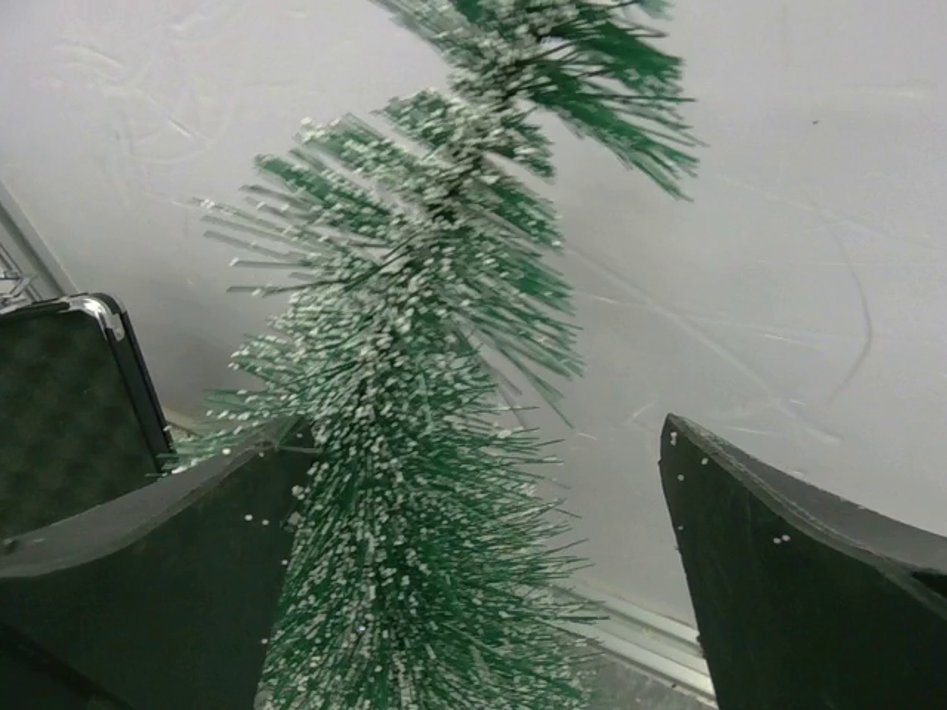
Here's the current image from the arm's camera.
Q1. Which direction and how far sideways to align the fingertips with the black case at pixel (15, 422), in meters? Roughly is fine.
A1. left by 0.28 m

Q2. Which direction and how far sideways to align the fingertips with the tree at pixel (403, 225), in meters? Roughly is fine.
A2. left by 0.02 m

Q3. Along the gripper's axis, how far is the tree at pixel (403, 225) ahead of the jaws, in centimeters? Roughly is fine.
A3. about 3 cm

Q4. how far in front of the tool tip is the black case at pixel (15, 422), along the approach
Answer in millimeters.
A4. about 124 mm

